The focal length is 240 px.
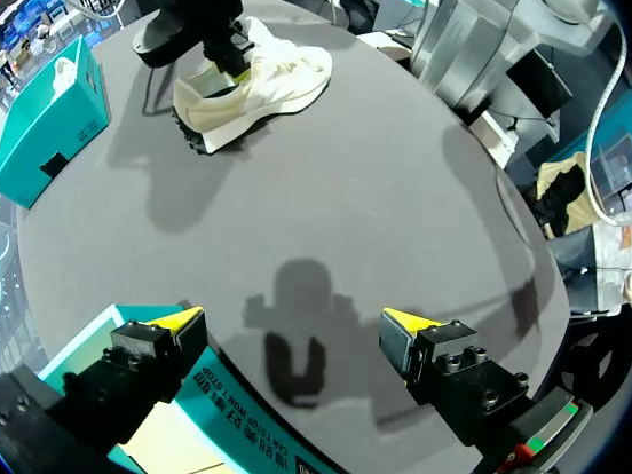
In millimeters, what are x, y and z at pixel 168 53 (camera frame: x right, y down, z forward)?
(-133, -168, 142)

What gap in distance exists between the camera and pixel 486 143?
0.712 metres

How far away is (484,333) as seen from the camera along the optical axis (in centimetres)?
30.8

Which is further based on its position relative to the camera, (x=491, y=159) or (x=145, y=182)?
(x=491, y=159)

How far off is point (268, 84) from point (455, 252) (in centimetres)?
37.3

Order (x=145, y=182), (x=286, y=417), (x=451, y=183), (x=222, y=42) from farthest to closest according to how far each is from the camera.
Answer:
(x=451, y=183) > (x=145, y=182) > (x=286, y=417) > (x=222, y=42)

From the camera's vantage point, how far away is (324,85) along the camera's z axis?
361 millimetres

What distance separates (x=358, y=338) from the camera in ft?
0.946

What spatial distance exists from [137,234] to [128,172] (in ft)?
0.379

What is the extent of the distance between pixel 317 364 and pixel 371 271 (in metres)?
0.139

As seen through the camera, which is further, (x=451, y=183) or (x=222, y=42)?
(x=451, y=183)

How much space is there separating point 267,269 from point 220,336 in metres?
0.105

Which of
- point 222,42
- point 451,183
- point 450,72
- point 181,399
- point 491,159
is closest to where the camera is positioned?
point 181,399

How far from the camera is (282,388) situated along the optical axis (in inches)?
10.23

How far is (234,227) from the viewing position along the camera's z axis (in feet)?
0.997

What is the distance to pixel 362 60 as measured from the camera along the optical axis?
424 mm

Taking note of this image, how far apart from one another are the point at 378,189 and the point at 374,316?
0.179 meters

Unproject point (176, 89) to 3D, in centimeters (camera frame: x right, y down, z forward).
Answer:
(-17.5, -18.5, 22.7)

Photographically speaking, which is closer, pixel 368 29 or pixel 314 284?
pixel 314 284

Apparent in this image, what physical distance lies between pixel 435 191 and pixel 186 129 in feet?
1.315

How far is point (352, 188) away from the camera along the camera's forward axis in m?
0.339

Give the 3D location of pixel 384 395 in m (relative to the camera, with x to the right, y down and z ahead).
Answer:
(0.095, 0.217, 0.271)

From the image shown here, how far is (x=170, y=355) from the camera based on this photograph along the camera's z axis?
0.070m
